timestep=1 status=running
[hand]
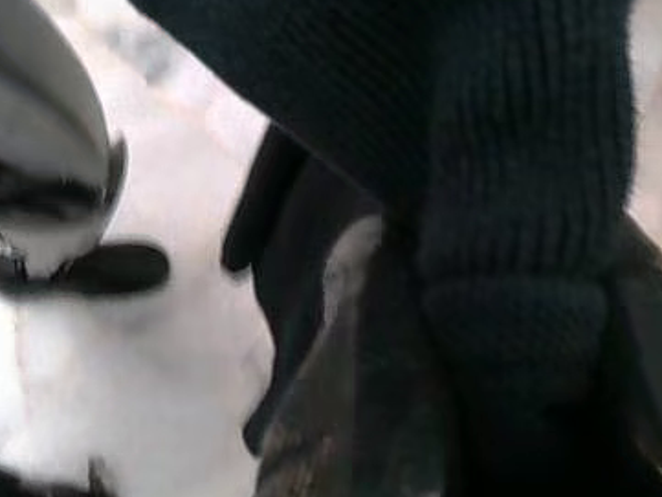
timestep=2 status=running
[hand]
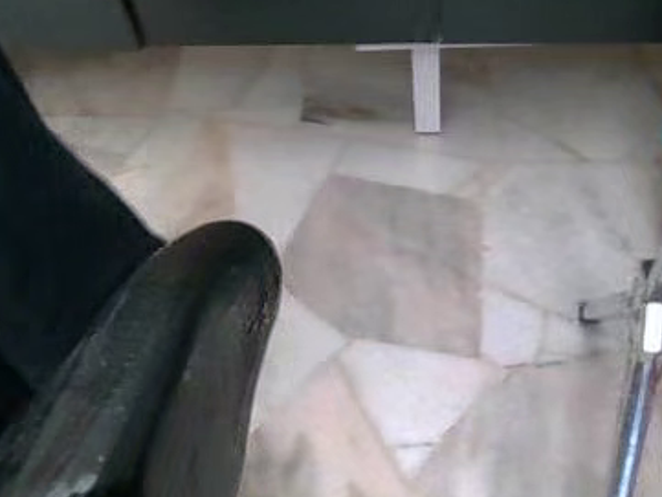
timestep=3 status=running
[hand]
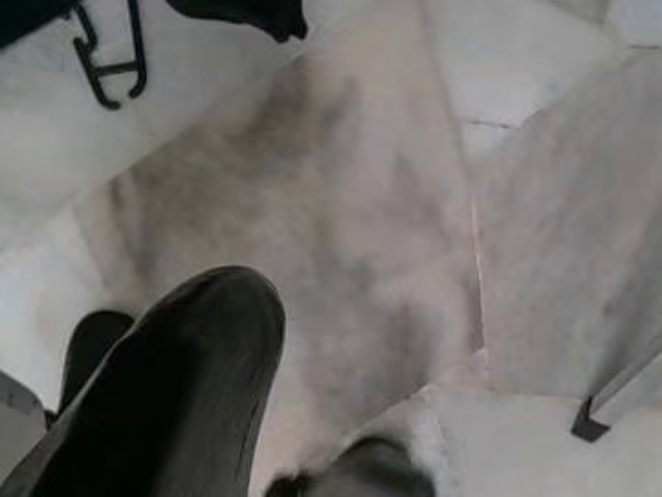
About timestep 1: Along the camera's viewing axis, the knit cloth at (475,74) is 6cm out.
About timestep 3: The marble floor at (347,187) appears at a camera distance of 60cm.
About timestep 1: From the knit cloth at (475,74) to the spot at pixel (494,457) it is 3cm.
